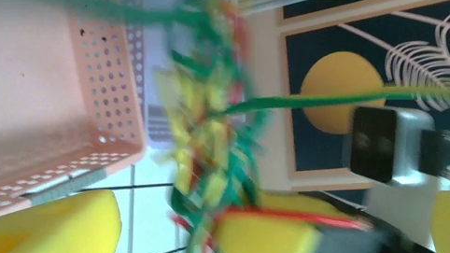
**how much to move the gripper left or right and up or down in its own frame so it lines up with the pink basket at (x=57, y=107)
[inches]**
left: 9.8 in and down: 6.0 in

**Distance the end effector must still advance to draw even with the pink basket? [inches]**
approximately 11.5 in

